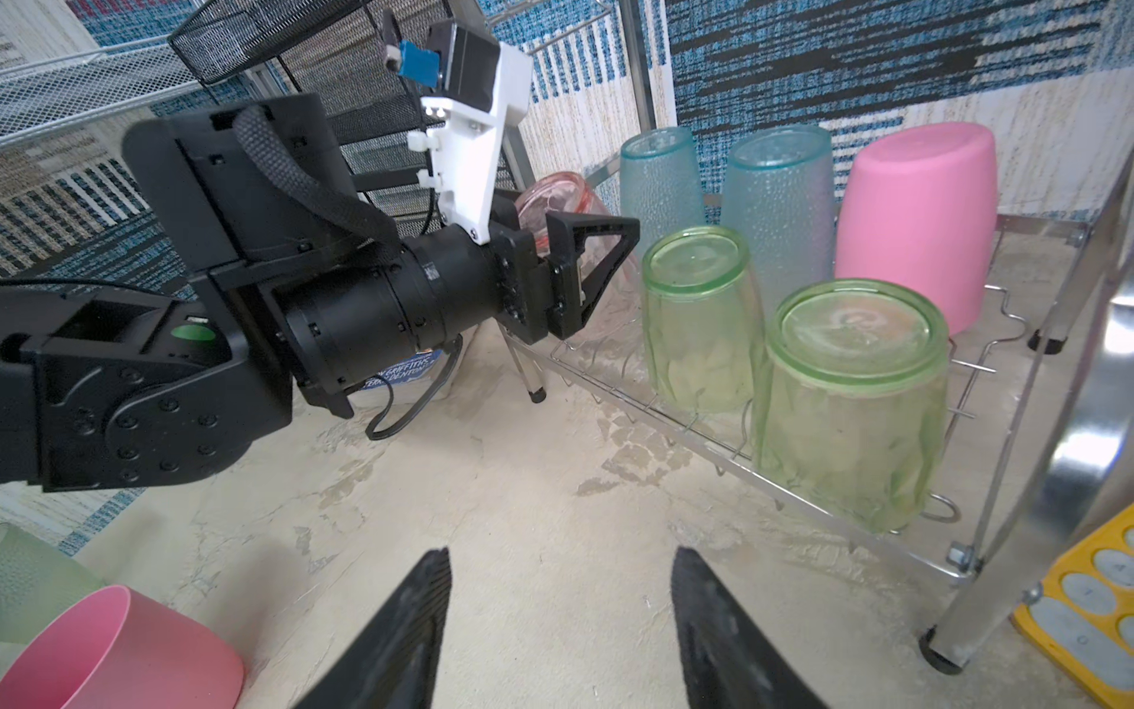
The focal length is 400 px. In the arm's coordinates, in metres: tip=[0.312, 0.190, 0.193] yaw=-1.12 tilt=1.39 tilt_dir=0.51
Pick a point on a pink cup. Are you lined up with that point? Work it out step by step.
Pink cup: pixel (919, 200)
Where the gripper would land, going straight down: below the image
Error right in the image ≈ 0.194 m
Error up in the image ≈ 0.168 m
Image right, in the arm's axes = (cos(yaw), sin(yaw)) = (cos(-1.12), sin(-1.12)) = (0.436, -0.900)
Image up, in the arm's axes = (-sin(yaw), cos(yaw)) = (0.900, 0.436)
Move = error right × image right + error up × image up = 0.194 × (0.436, -0.900) + 0.168 × (0.900, 0.436) = (0.236, -0.101) m
New position = tip + move = (0.312, 0.190) + (0.236, -0.101) = (0.548, 0.089) m
Length of the move = √(0.236² + (-0.101)²) = 0.257 m
Lined up (within 0.02 m)? 0.257 ≥ 0.02, so no
